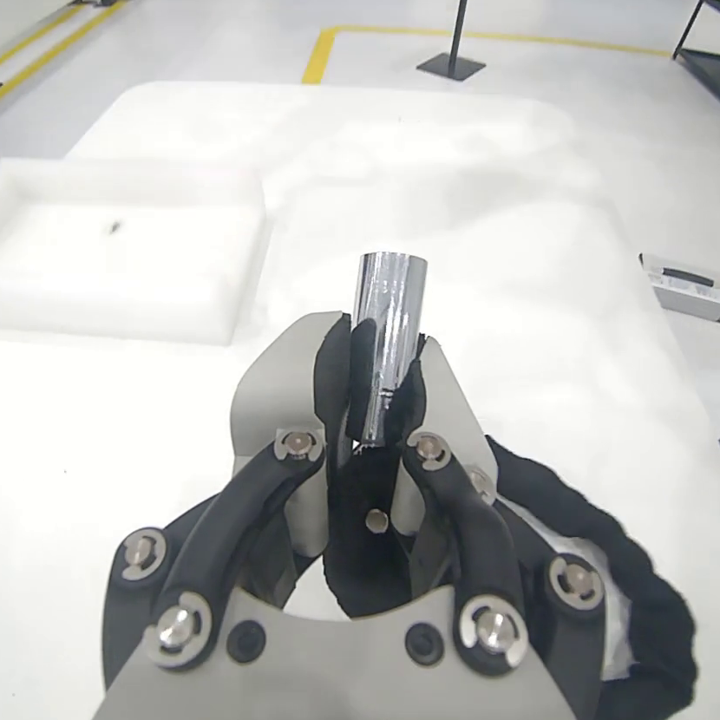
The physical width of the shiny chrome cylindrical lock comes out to 0.02 m.
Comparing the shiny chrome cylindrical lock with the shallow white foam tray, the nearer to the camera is the shiny chrome cylindrical lock.
